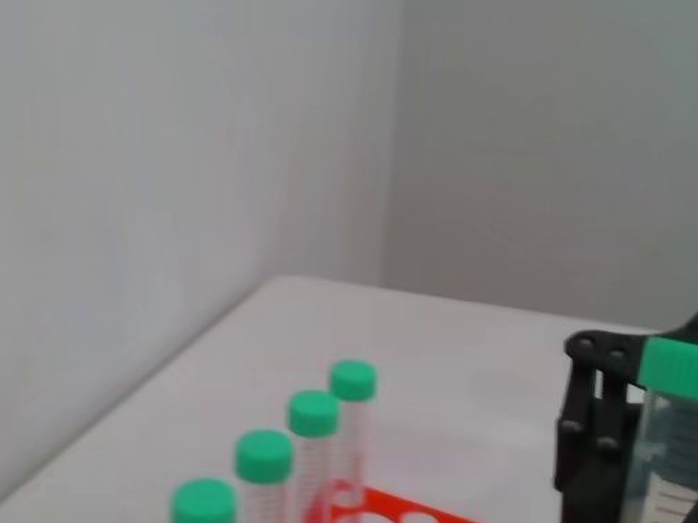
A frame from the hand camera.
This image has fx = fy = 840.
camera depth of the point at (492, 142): 1.10 m
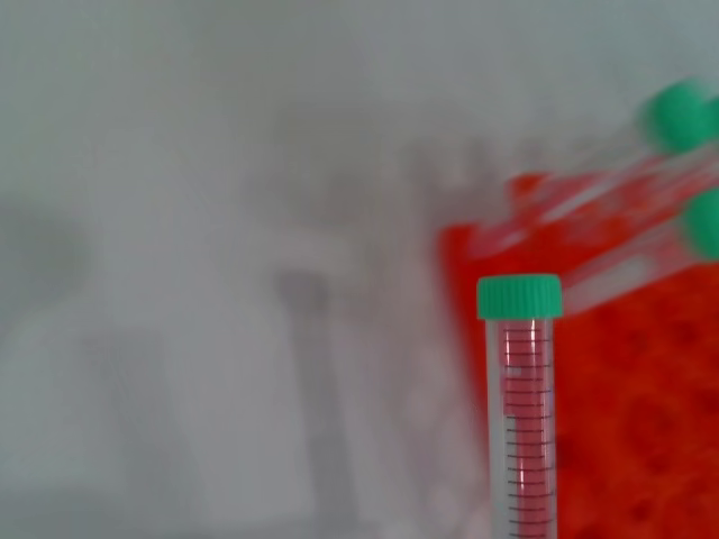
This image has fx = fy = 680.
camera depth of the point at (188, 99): 0.27 m
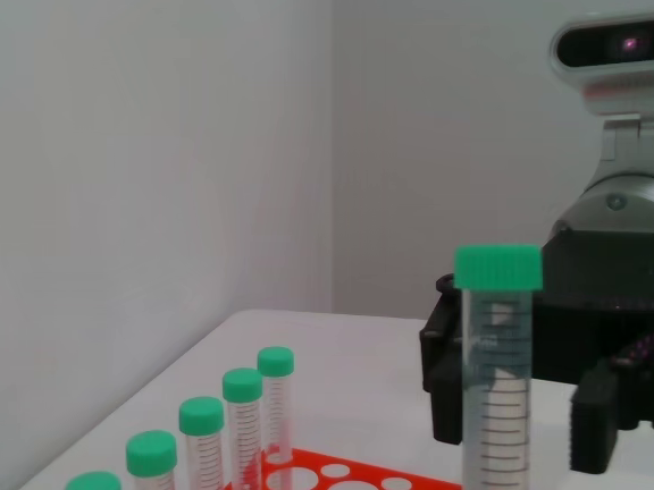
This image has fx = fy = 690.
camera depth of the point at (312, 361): 0.65 m
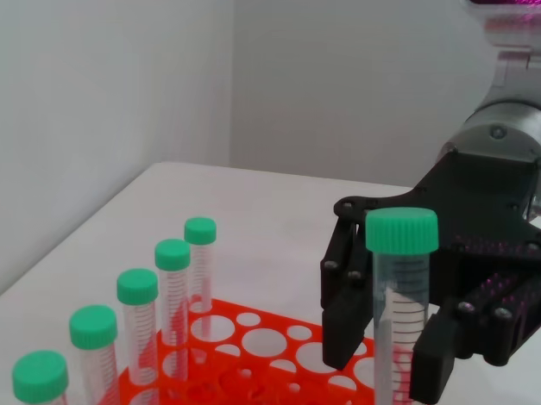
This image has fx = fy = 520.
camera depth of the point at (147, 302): 0.27 m
